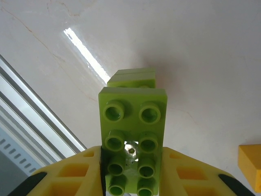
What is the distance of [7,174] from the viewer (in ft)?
0.915

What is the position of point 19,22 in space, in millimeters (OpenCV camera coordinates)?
(-123, -84, 177)

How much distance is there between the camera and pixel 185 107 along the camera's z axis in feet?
0.607

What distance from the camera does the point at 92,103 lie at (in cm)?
20.1

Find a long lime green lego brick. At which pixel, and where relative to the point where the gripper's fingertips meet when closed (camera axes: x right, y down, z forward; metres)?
[133, 123], offset (0.000, -0.021, -0.016)

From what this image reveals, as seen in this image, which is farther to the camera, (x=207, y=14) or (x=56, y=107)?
(x=56, y=107)

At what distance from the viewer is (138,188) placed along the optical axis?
87 mm

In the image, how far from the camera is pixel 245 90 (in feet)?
0.553

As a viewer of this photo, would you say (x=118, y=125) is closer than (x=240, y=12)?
Yes

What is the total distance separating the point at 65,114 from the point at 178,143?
154mm

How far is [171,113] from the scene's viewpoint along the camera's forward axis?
19.0 centimetres

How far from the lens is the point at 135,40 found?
16.6 centimetres

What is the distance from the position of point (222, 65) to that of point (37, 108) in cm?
23.2

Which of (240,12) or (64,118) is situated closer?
(240,12)

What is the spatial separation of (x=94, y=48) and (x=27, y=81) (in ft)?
0.339

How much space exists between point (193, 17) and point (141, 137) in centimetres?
13.2

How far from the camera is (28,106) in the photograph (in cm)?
21.8

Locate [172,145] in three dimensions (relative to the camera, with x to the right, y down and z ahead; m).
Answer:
(0.055, 0.061, 0.206)
